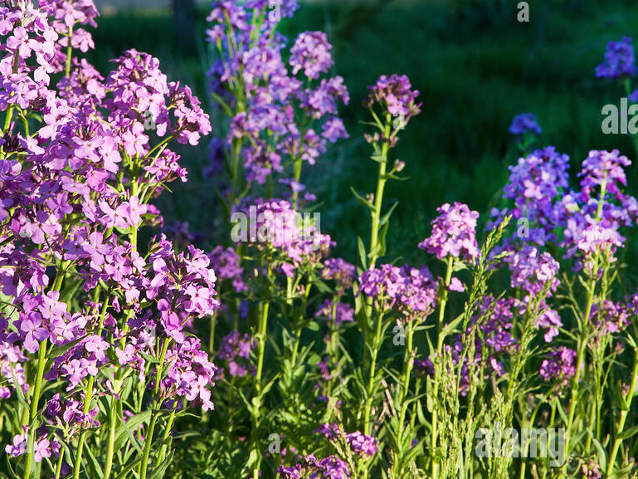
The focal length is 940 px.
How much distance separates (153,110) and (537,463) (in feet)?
5.63

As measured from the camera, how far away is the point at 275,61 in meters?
3.62

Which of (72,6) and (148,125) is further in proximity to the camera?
(72,6)

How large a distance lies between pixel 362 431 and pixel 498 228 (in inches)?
31.3

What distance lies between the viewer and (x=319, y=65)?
3.64 m

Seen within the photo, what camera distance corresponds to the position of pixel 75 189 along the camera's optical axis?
1.98 meters

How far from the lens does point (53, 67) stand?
2627 mm

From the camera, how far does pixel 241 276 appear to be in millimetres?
3439

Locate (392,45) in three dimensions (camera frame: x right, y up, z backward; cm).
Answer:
(95, 252, -1240)

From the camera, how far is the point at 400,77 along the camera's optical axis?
320 centimetres

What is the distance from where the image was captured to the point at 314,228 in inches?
126

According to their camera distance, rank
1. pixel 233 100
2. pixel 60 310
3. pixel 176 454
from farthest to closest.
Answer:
pixel 233 100 > pixel 176 454 > pixel 60 310

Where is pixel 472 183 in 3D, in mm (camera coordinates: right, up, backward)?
(1098, 397, -6843)

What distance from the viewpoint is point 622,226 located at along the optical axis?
3.27m

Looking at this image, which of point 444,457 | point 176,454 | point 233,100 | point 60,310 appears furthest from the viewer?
point 233,100

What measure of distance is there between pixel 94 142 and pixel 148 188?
35 centimetres

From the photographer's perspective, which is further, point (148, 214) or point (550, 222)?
point (550, 222)

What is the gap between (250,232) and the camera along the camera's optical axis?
3.18 m

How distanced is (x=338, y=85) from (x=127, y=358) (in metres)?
1.74

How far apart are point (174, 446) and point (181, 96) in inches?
54.7

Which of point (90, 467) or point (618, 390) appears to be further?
point (618, 390)

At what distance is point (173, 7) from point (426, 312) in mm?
12011

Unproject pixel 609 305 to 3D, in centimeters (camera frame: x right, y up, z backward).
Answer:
(91, -21, -300)
